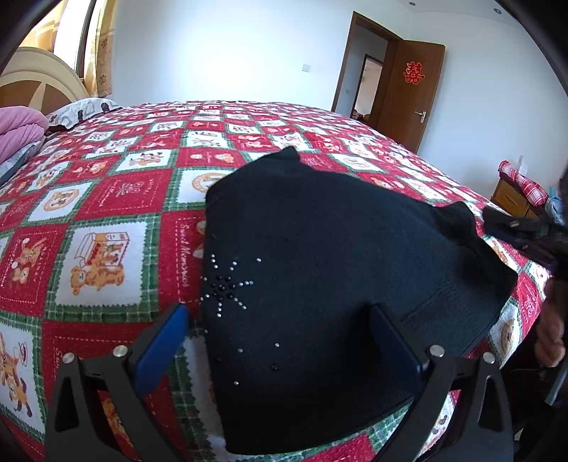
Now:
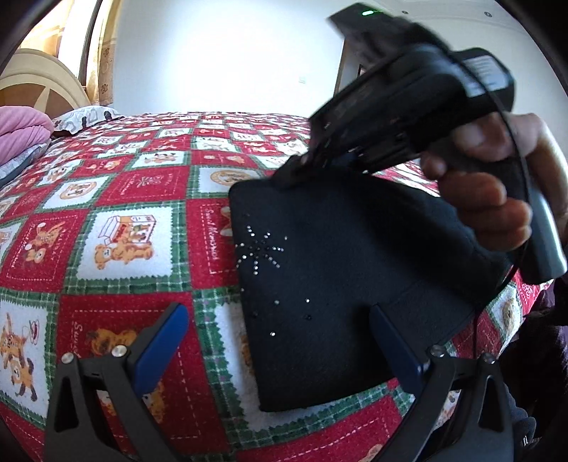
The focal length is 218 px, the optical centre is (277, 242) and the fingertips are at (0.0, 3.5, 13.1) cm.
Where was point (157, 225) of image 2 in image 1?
[129, 245]
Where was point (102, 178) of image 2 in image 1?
[86, 184]
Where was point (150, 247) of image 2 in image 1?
[121, 272]
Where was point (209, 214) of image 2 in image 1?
[184, 230]
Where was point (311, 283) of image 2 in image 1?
[285, 321]
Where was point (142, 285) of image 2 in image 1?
[113, 314]
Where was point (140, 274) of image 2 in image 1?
[111, 302]
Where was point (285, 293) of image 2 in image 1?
[253, 338]
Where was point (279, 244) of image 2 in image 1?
[249, 276]
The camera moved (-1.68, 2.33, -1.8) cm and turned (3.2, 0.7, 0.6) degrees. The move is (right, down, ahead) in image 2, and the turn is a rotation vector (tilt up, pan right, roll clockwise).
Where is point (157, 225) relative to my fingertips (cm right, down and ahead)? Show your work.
Match in image 1: (129, 245)
Lens distortion: too large to triangulate
Estimated depth ≈ 15.0 cm
Right of the camera ≈ -9.3 cm
Down from the camera ≈ -1.3 cm
From the fingertips = (right, down, depth) - fingertips = (-9.3, -1.3, 15.0) - (0.0, 3.5, 13.1) = (-9.3, -4.8, 1.9) cm
Between the fingers? no
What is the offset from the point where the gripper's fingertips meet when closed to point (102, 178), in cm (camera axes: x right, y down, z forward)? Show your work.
Match in image 1: (86, 184)
Lens distortion: too large to triangulate
Estimated depth ≈ 20.0 cm
Right of the camera ≈ -22.1 cm
Down from the camera ≈ -8.1 cm
From the fingertips = (right, down, depth) - fingertips = (-22.1, -8.1, 20.0) - (0.0, 3.5, 13.1) = (-22.1, -11.6, 6.9) cm
Between the fingers? no
